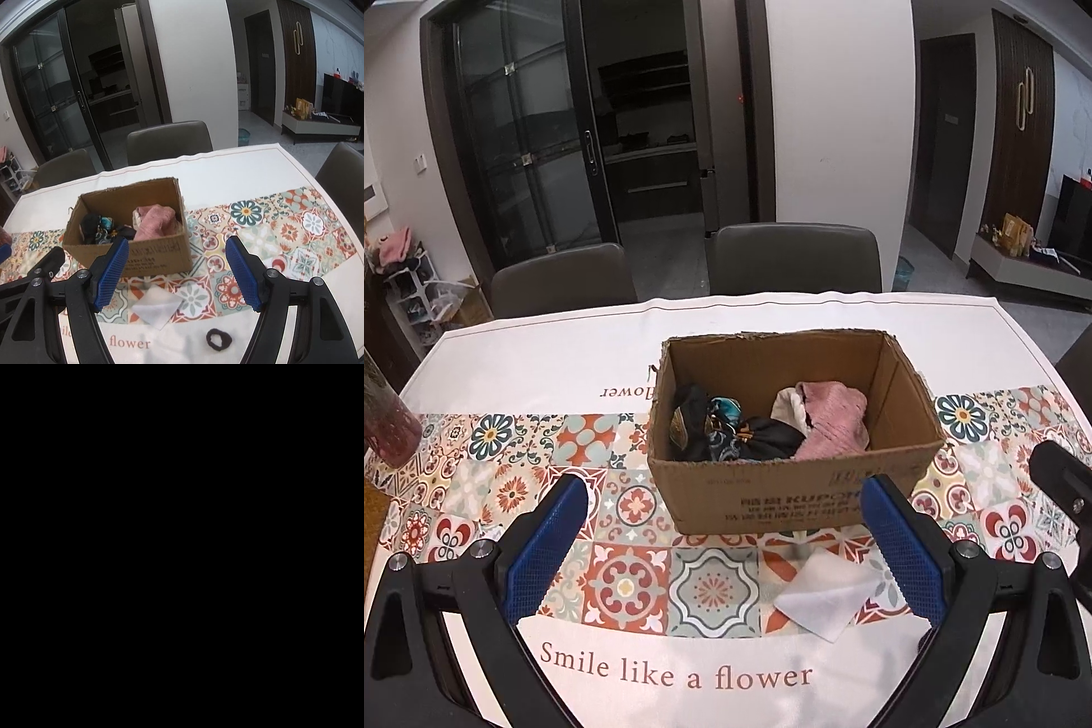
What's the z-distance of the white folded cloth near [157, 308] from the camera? 27.2cm
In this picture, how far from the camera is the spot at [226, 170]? 60.6cm
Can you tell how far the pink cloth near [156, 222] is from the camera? 33.4cm
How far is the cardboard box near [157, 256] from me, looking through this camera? 27.6cm
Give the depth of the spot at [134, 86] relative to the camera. 142.6cm
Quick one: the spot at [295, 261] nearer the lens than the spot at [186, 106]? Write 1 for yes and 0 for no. 1
